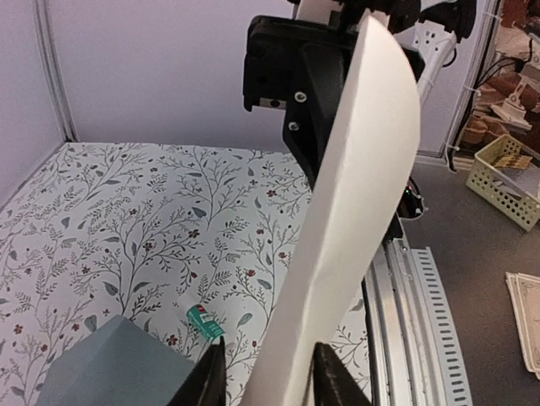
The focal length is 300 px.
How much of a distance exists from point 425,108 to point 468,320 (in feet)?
1.584

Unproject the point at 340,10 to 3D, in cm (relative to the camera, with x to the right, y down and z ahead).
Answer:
(3.6, -9.8, 13.1)

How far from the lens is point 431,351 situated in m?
0.324

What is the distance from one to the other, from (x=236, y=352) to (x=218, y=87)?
537 millimetres

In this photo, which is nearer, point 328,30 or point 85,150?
point 328,30

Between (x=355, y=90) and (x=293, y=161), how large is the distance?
55.6 cm

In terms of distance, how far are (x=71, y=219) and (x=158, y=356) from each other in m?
0.313

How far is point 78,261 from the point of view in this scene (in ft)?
1.323

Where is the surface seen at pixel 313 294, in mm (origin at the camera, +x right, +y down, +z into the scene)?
(12, 24, 78)

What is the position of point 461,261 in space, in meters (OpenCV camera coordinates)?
(0.325, 0.098, 0.441)

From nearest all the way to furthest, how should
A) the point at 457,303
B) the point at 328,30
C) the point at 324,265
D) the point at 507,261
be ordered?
1. the point at 324,265
2. the point at 328,30
3. the point at 457,303
4. the point at 507,261

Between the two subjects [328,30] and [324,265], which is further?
[328,30]

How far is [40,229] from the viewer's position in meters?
0.443

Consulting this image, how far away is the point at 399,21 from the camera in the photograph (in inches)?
8.40

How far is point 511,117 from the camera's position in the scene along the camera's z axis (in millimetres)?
931

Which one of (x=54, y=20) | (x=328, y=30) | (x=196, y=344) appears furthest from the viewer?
(x=54, y=20)

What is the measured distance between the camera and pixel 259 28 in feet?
0.438

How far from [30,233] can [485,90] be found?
1.625m

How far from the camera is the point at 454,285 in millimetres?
402

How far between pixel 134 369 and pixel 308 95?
1.118 ft

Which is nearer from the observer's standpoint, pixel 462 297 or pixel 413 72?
pixel 413 72

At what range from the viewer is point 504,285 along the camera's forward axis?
399mm

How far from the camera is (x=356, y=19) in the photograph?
0.130 metres
